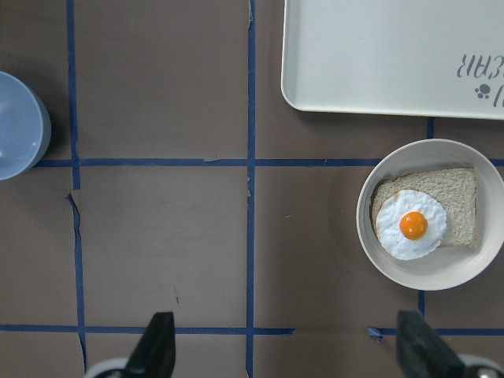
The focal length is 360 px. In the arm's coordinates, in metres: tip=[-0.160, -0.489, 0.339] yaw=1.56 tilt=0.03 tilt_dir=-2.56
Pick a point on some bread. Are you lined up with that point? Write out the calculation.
Bread: at (452, 187)
Where the gripper would land: (267, 211)
Gap right in the image ≈ 0.242 m
Gap up in the image ≈ 0.034 m
Image right, in the arm's axes = (cos(yaw), sin(yaw)) = (cos(1.56), sin(1.56)) = (0.011, 1.000)
Image up, in the arm's axes = (-sin(yaw), cos(yaw)) = (-1.000, 0.011)
Move = gap right × image right + gap up × image up = 0.242 × (0.011, 1.000) + 0.034 × (-1.000, 0.011) = (-0.031, 0.242) m
New position = tip + move = (-0.160, -0.489) + (-0.031, 0.242) = (-0.191, -0.247) m
Distance to move = √((-0.031)² + 0.242²) = 0.244 m
Lined up (within 0.02 m)? 0.244 ≥ 0.02, so no
